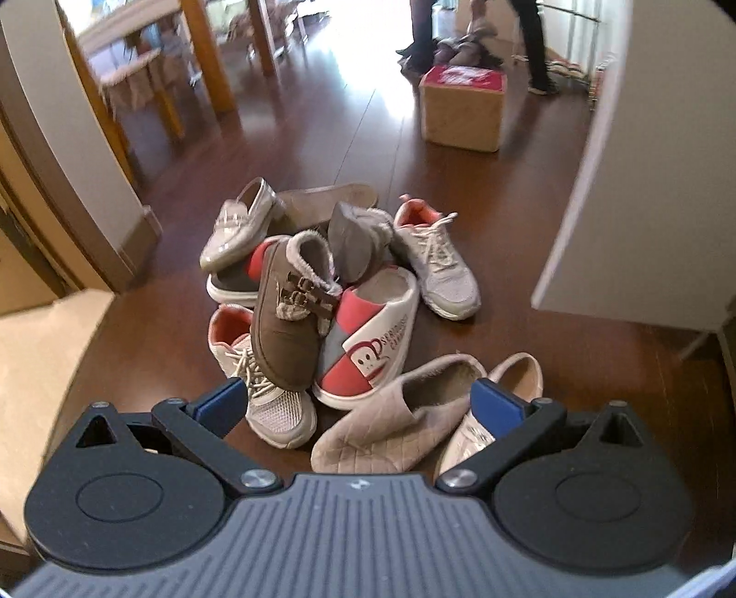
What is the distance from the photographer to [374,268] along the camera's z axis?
0.500 metres

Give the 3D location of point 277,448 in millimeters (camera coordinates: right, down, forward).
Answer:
(-125, 211, 459)

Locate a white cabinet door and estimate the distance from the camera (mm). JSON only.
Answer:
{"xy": [644, 183], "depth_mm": 234}

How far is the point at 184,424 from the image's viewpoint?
0.223ft

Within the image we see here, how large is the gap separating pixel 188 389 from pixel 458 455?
44.3 centimetres

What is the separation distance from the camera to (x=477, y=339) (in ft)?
1.761

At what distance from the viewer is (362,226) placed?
0.512m

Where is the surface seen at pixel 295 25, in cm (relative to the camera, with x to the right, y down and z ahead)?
(-55.6, -226.4, 209.2)

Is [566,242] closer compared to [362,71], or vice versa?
[566,242]

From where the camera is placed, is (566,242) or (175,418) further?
(566,242)

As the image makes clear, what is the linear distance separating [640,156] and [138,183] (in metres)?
1.362

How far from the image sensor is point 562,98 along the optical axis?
3.846ft

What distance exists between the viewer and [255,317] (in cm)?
45.6

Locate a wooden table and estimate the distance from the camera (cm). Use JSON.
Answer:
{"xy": [202, 55], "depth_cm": 105.5}

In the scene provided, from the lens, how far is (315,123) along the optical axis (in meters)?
1.058

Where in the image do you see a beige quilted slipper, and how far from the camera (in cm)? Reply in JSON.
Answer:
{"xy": [395, 422], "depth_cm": 40.7}

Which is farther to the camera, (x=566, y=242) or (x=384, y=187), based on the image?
(x=384, y=187)

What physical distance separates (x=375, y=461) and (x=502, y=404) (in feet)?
1.173

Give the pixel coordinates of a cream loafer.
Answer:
(511, 382)

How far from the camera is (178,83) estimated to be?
3.365 ft

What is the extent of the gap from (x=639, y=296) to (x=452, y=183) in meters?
0.542

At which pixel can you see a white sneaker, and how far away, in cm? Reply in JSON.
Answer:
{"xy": [272, 395], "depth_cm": 44.5}

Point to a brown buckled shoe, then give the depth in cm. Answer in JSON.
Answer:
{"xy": [289, 317], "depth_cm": 43.8}
